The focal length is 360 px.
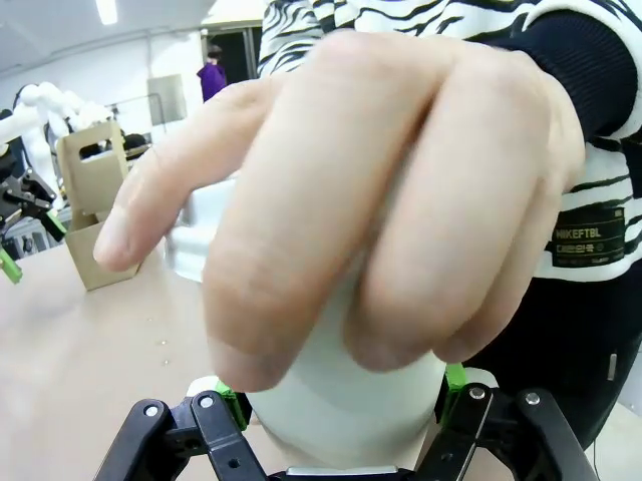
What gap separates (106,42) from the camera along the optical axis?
4625 millimetres

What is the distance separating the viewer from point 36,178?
357 mm

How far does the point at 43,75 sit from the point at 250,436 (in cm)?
678.5

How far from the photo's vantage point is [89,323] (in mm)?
377

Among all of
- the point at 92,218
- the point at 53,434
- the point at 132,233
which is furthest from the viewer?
the point at 92,218

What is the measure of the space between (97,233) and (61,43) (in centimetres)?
577.0

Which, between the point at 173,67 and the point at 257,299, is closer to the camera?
the point at 257,299

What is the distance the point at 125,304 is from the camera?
1.343 feet

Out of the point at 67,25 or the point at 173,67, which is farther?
the point at 173,67

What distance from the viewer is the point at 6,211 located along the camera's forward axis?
317 mm

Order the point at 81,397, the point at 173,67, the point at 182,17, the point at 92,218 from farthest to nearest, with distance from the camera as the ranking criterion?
1. the point at 173,67
2. the point at 182,17
3. the point at 92,218
4. the point at 81,397

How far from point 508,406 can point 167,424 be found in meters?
0.098

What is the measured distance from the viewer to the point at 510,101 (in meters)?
0.052

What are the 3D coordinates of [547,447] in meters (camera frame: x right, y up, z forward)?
(0.054, -0.047, 0.066)

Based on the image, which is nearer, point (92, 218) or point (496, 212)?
point (496, 212)

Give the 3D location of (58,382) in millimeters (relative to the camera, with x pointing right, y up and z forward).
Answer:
(-262, -133, 279)

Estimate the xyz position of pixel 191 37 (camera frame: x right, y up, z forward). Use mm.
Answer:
(-2264, 3665, 5317)

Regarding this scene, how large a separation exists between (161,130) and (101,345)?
243.64 inches

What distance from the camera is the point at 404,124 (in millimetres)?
58

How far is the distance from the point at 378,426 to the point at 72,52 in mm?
6814

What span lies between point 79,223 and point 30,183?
0.138m

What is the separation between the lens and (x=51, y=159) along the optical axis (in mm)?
1581

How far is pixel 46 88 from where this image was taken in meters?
1.464
